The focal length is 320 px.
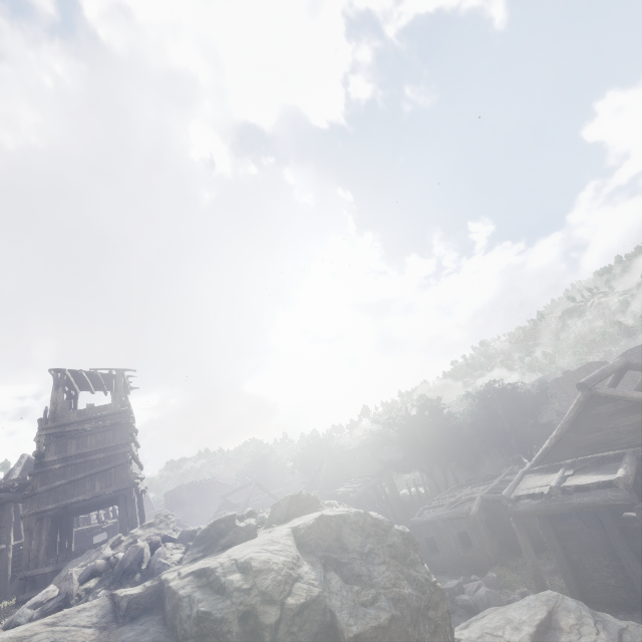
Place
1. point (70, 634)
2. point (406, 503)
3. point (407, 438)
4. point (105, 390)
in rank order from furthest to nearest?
point (406, 503) → point (407, 438) → point (105, 390) → point (70, 634)

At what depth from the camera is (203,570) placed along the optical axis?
5684mm

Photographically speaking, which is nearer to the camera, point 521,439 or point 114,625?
point 114,625

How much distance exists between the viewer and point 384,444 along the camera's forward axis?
128ft

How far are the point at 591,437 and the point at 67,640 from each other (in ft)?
56.7

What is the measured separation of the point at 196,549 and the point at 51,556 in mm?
12310

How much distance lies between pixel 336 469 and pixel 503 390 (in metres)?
19.1

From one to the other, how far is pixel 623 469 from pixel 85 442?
21.2 meters

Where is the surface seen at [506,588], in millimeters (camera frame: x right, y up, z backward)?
(9099, -13143, -15781)

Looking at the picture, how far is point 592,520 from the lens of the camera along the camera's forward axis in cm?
1308

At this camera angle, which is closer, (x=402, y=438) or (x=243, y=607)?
(x=243, y=607)

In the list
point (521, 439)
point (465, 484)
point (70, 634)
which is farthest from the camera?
point (521, 439)

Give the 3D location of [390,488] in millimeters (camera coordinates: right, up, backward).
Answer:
(10941, -26211, -50375)

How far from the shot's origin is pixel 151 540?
813cm

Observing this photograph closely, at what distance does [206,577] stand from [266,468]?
228 ft

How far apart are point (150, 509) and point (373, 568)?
70.7m

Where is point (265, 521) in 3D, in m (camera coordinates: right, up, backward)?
(-1.65, -5.93, -9.52)

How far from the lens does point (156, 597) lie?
232 inches

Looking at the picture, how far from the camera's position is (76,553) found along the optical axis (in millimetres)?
12273

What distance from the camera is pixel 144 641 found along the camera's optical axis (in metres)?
5.13

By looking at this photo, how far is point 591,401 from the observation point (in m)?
13.2

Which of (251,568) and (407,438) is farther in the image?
(407,438)

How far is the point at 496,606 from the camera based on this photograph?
12766mm
